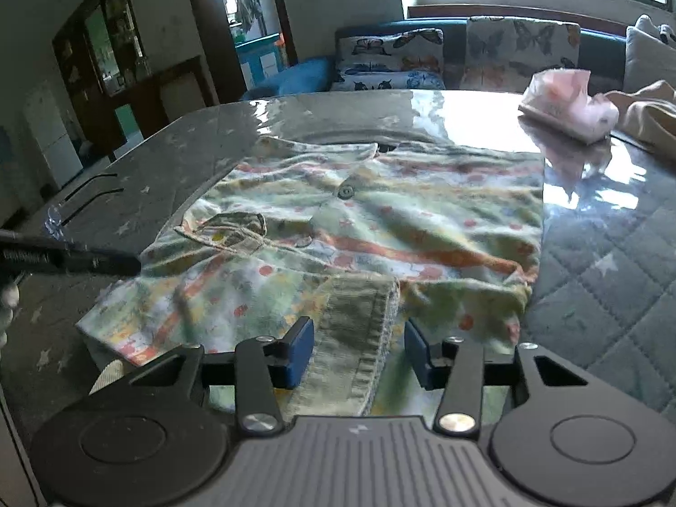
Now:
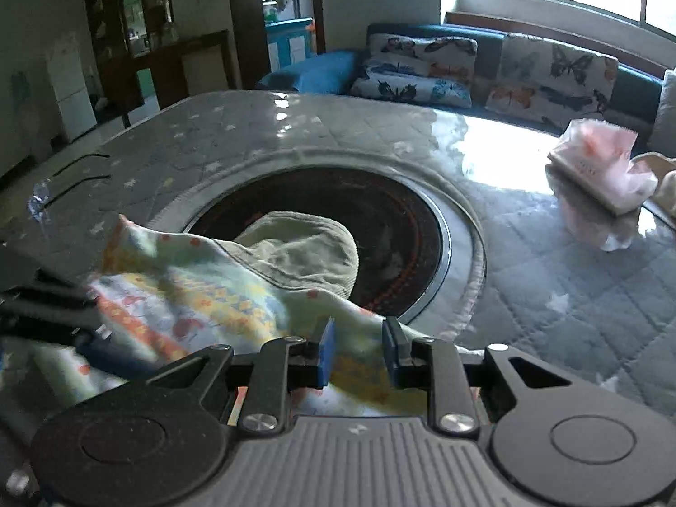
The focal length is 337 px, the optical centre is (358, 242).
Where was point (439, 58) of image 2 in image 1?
[408, 51]
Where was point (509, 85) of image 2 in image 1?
[479, 66]
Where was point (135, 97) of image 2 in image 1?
[118, 136]
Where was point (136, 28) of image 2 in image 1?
[108, 68]
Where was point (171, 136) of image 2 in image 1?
[174, 148]
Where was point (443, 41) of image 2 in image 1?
[409, 35]
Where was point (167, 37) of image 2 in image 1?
[141, 72]
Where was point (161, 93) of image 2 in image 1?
[143, 127]
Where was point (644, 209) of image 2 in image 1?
[613, 139]
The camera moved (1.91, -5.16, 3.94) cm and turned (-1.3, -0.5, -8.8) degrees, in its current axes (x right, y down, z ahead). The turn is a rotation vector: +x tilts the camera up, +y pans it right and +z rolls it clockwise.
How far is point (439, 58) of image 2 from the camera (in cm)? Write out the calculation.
In image 1: (408, 51)
Lens distortion: too large to triangulate
Depth ≈ 151.1 cm
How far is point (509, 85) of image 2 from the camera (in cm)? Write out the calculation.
In image 1: (479, 66)
Lens distortion: too large to triangulate
Depth ≈ 141.2 cm
